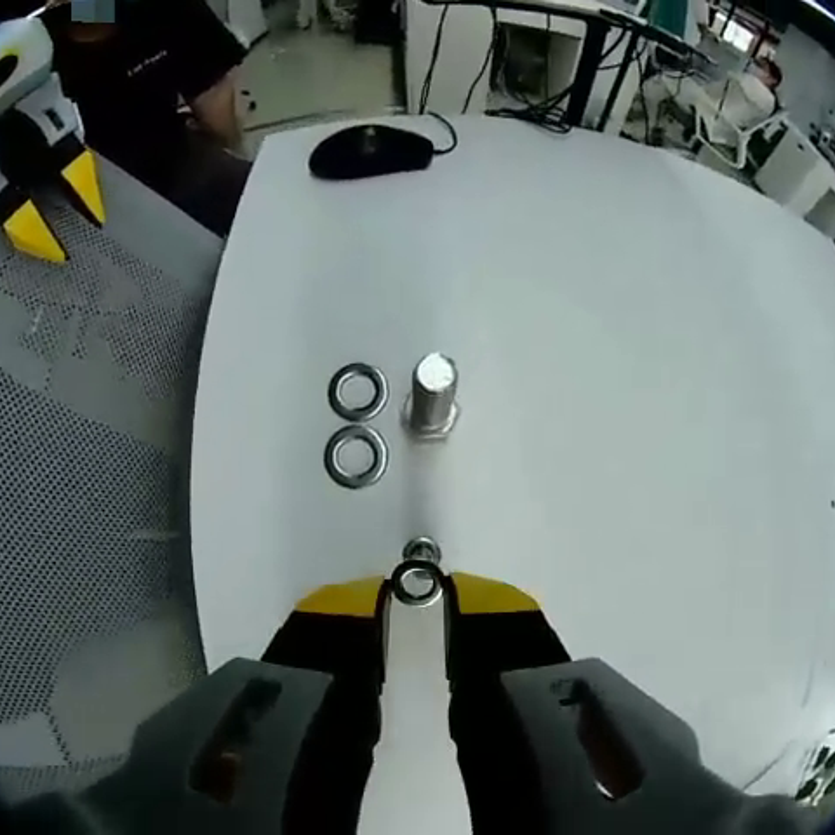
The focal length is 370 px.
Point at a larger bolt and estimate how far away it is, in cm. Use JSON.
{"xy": [432, 394], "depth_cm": 14.7}
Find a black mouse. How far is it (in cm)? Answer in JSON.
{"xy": [369, 153], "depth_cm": 25.8}
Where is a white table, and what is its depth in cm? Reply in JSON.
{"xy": [604, 348], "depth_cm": 21.9}
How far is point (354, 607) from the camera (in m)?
0.09
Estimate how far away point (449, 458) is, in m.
0.20
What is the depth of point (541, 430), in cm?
20.6
